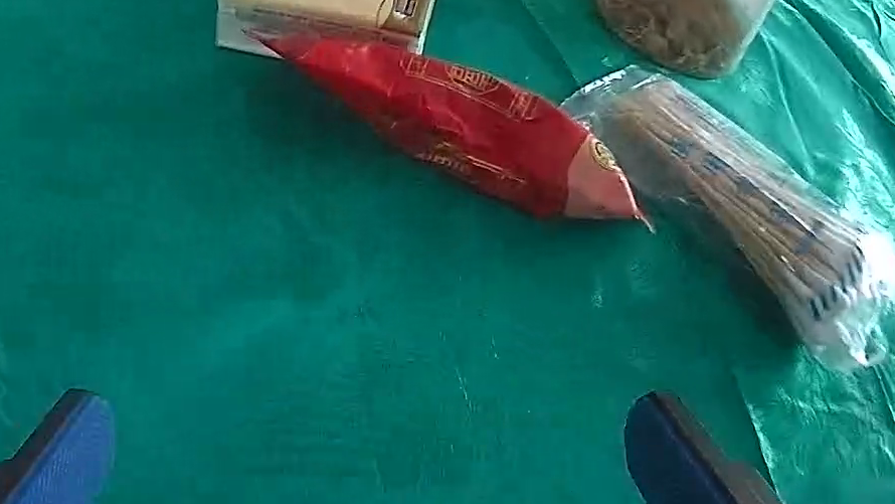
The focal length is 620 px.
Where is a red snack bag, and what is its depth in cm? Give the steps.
Pixel: (500, 138)
Edge pixels: (269, 35), (633, 199)
Span in the image = √((633 - 269)² + (199 - 35)²) = 399 px
True span ≈ 11.7 cm
Depth = focal length · true span / span in the image = 620 · 11.7 / 399 = 18.2 cm
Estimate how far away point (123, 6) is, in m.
0.234
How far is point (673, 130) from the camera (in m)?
0.190
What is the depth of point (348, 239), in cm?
17.6
